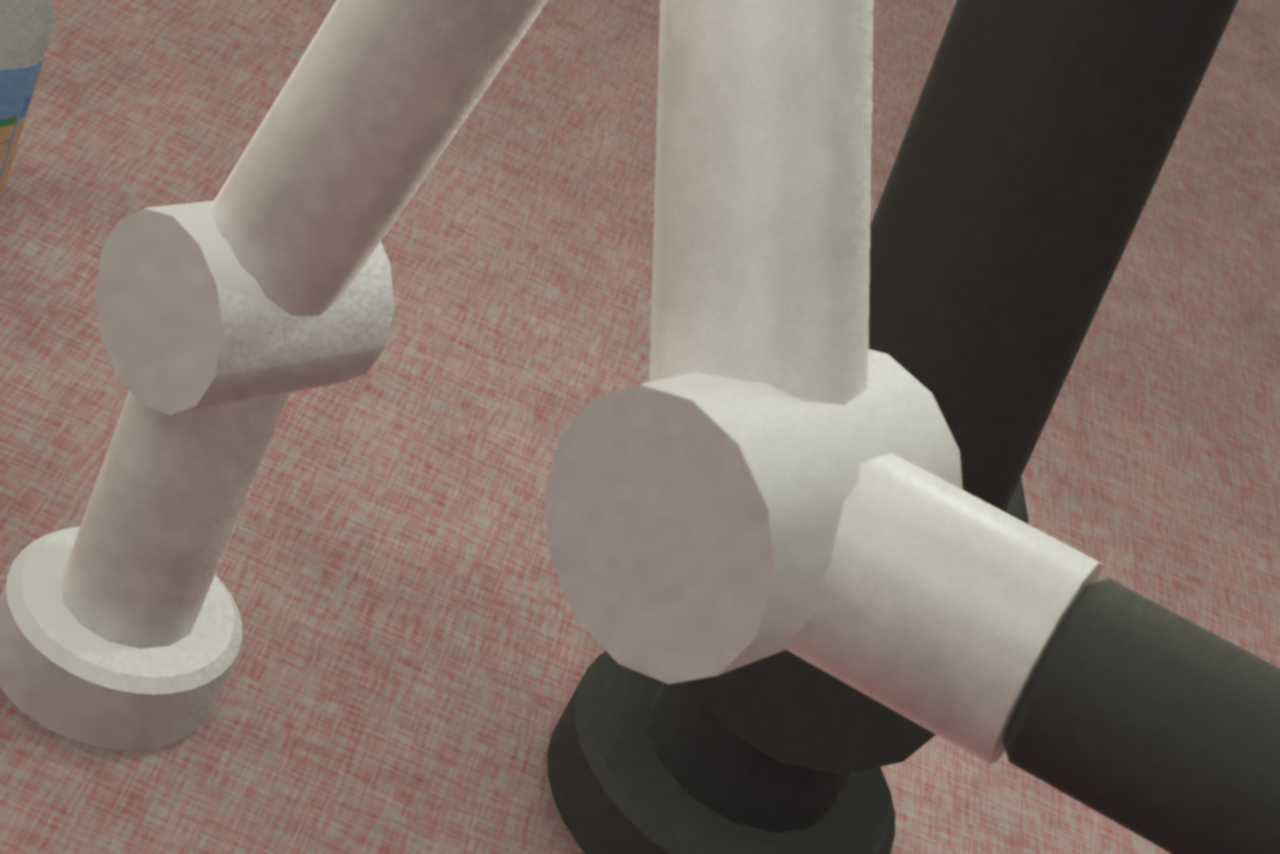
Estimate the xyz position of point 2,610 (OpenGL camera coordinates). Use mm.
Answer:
(-213, -61, -740)

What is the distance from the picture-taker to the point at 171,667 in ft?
2.417

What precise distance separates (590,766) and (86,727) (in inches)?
6.95

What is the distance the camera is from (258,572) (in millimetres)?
847

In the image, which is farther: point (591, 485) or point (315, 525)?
point (315, 525)

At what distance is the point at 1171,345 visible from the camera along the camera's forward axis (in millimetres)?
1364

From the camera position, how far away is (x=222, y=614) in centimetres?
76.7

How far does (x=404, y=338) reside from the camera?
1.017 metres

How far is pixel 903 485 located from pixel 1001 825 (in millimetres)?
495

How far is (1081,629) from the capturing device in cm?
43.6

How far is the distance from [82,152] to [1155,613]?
708 millimetres

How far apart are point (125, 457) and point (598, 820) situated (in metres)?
0.215

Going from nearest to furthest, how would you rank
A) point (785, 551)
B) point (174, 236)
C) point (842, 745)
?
point (785, 551), point (174, 236), point (842, 745)

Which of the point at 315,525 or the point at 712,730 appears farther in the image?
the point at 315,525

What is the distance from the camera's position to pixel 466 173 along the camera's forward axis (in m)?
1.165

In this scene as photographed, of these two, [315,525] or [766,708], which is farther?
[315,525]

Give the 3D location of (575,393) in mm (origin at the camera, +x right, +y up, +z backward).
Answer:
(-30, 16, -1040)

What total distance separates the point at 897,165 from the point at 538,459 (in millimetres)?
327

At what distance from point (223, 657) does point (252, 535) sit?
0.382ft

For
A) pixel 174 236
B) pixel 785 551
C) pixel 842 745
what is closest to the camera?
pixel 785 551

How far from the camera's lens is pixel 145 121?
1.073 meters

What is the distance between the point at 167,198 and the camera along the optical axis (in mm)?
1027

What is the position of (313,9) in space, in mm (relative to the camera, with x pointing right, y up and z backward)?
(-183, 234, -1241)
